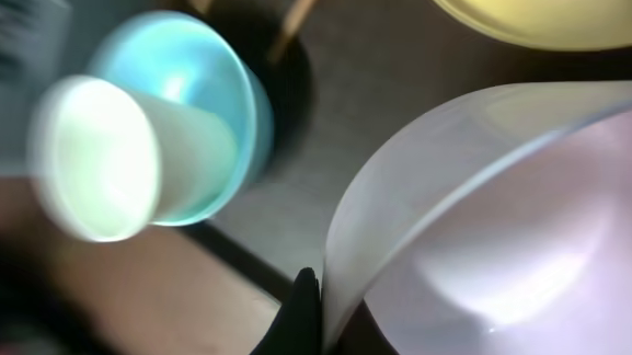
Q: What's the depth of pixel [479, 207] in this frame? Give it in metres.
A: 0.118
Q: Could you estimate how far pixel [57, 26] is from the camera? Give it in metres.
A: 0.220
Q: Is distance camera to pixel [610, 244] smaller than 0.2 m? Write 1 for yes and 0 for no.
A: 1
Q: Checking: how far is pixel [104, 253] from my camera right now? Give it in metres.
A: 0.275
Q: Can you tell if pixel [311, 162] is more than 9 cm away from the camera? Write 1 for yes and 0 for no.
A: 1
